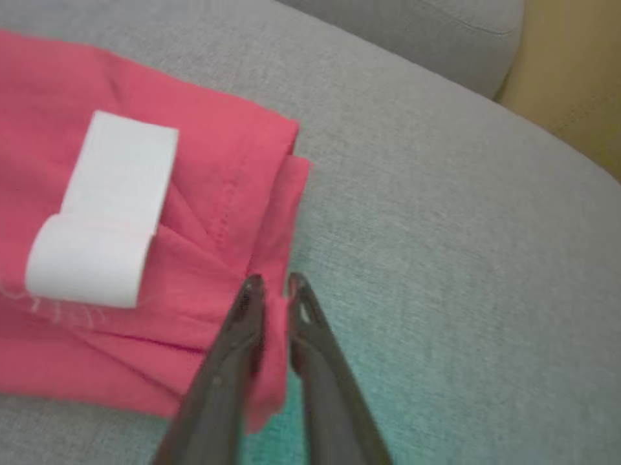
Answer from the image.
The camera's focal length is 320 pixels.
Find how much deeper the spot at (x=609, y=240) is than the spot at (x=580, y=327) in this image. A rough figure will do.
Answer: 0.05 m.
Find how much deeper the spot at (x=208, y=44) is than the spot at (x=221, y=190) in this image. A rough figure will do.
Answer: 0.05 m.
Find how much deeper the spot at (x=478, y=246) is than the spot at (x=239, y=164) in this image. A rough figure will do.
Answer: 0.05 m.
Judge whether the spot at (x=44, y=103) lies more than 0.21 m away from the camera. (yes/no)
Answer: No.
